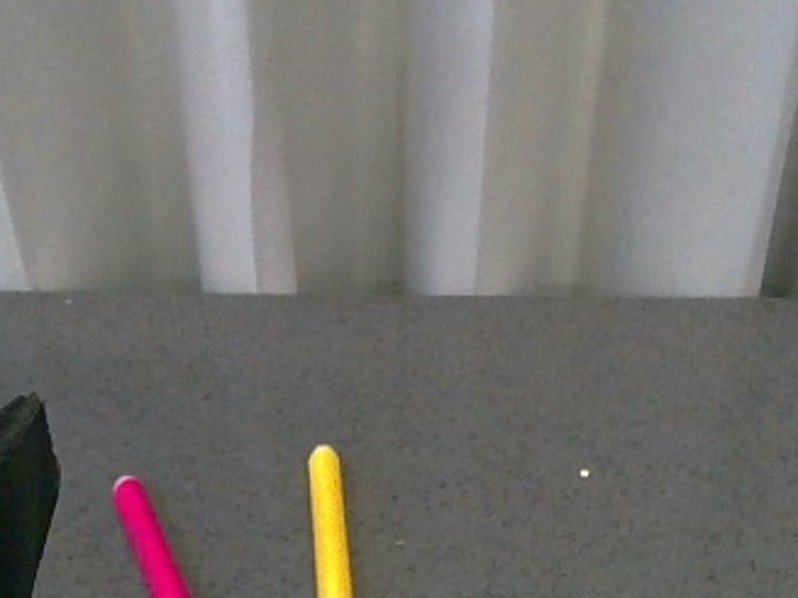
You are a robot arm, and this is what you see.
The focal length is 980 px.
Are the gripper fingertips closer than 15 cm to the yellow marker at (333, 560)?
No.

